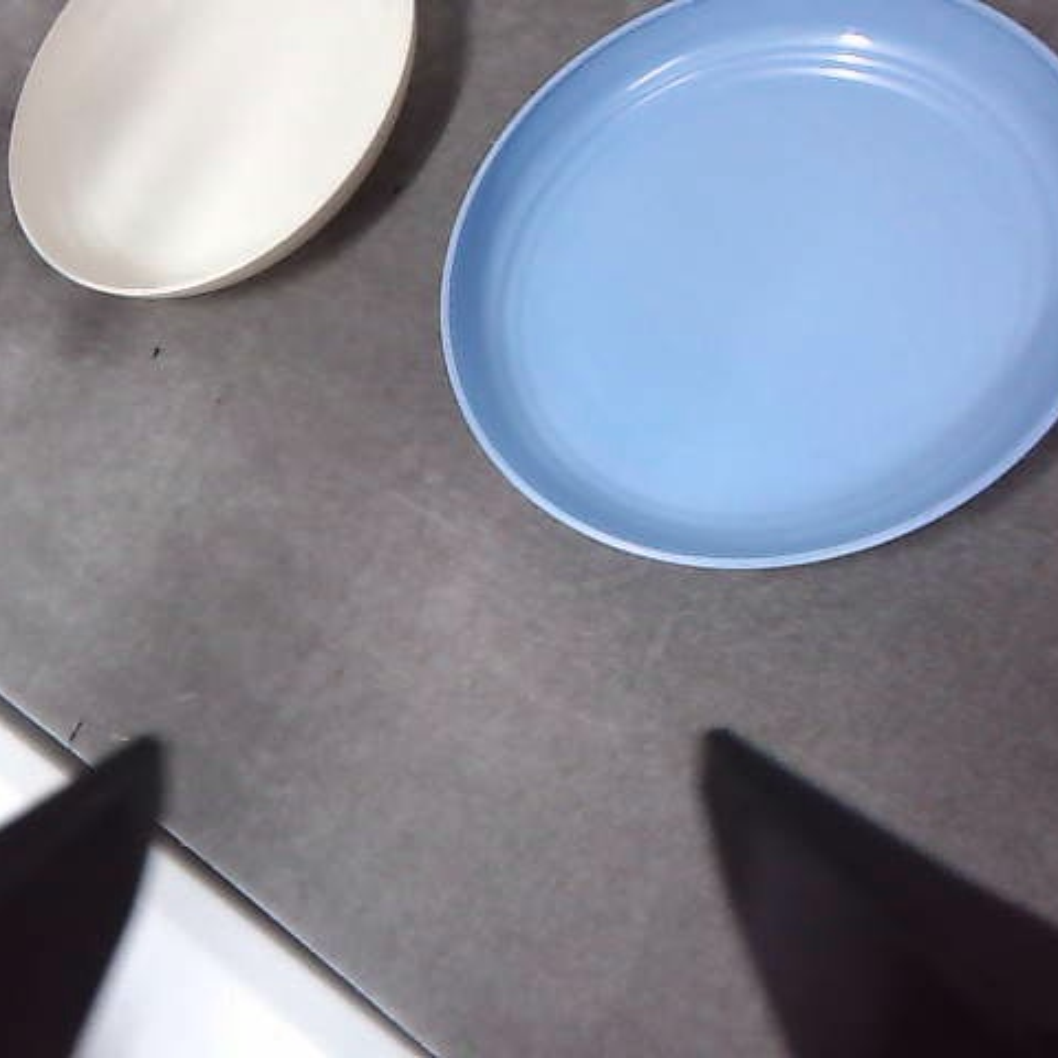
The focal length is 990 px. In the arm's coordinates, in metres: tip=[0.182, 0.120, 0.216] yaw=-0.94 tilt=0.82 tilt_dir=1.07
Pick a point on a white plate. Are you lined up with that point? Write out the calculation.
White plate: pixel (214, 133)
Where the gripper would land if it went straight down: (710, 841)
Error right in the picture ≈ -0.178 m
Error up in the picture ≈ 0.294 m
Picture right, in the arm's axes = (cos(yaw), sin(yaw)) = (cos(-0.94), sin(-0.94)) = (0.590, -0.808)
Picture up, in the arm's axes = (-sin(yaw), cos(yaw)) = (0.808, 0.590)
Move = error right × picture right + error up × picture up = -0.178 × (0.590, -0.808) + 0.294 × (0.808, 0.590) = (0.133, 0.317) m
Goal = tip + move = (0.182, 0.120) + (0.133, 0.317) = (0.315, 0.437) m
Distance to move = √(0.133² + 0.317²) = 0.344 m
Lined up (within 0.02 m)? 0.344 ≥ 0.02, so no
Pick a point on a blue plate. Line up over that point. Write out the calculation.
Blue plate: pixel (785, 276)
Where the gripper would land if it went straight down: (710, 841)
Error right in the picture ≈ 0.041 m
Error up in the picture ≈ 0.175 m
Picture right, in the arm's axes = (cos(yaw), sin(yaw)) = (cos(-0.94), sin(-0.94)) = (0.590, -0.808)
Picture up, in the arm's axes = (-sin(yaw), cos(yaw)) = (0.808, 0.590)
Move = error right × picture right + error up × picture up = 0.041 × (0.590, -0.808) + 0.175 × (0.808, 0.590) = (0.166, 0.070) m
Goal = tip + move = (0.182, 0.120) + (0.166, 0.070) = (0.348, 0.190) m
Distance to move = √(0.166² + 0.070²) = 0.180 m
Lined up before moving (within 0.02 m)? 0.180 ≥ 0.02, so no
